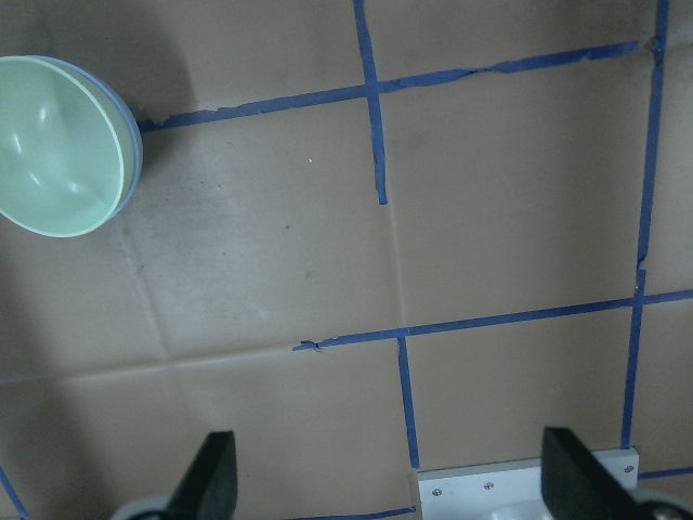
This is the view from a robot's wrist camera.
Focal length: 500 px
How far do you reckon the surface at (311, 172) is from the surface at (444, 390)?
roughly 27.2 centimetres

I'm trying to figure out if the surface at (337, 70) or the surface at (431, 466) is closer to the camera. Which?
the surface at (337, 70)

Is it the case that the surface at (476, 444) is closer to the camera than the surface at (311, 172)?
no

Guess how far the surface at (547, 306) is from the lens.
roughly 49.8 centimetres

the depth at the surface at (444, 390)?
roughly 53.7 centimetres

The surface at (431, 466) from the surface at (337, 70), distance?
roughly 44.1 centimetres

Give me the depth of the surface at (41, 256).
roughly 47.7 centimetres

